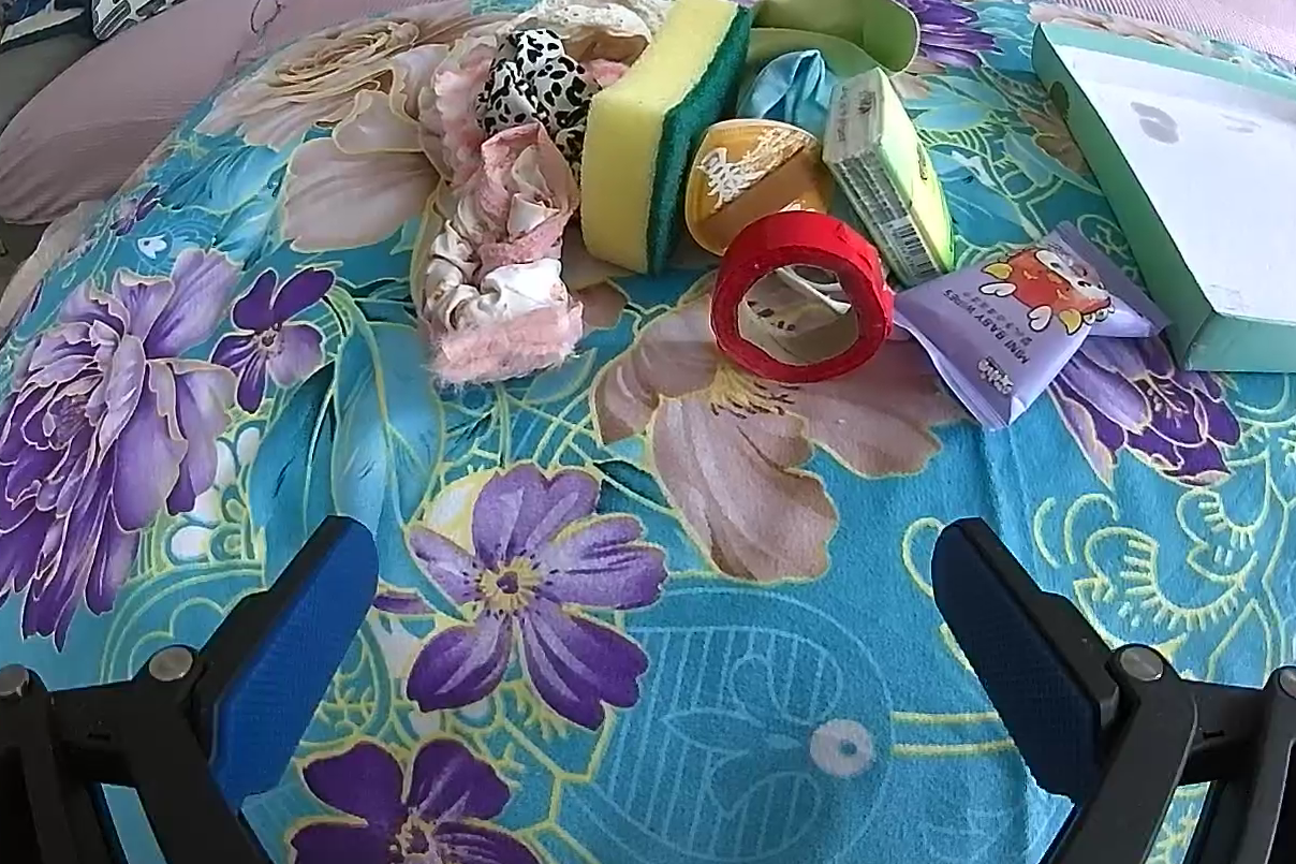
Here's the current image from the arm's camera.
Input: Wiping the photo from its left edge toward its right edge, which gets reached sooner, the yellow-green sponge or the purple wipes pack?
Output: the yellow-green sponge
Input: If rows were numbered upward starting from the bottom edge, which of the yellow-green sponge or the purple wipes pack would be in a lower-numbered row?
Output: the purple wipes pack
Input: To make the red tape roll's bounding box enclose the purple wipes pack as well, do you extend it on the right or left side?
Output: right
